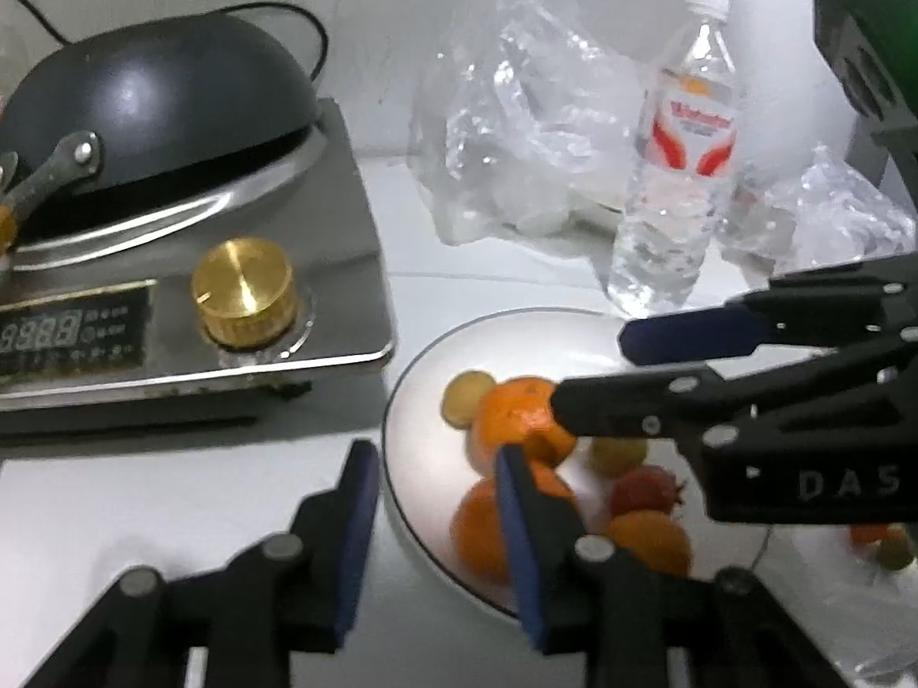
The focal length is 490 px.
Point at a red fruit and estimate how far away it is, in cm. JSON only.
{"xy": [648, 487], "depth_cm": 17.1}
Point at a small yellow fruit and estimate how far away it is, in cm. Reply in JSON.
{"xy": [464, 394], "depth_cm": 21.4}
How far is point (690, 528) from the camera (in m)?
0.178
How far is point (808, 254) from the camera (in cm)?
28.1
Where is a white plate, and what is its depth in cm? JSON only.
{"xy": [428, 473], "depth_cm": 19.3}
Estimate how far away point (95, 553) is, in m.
0.161
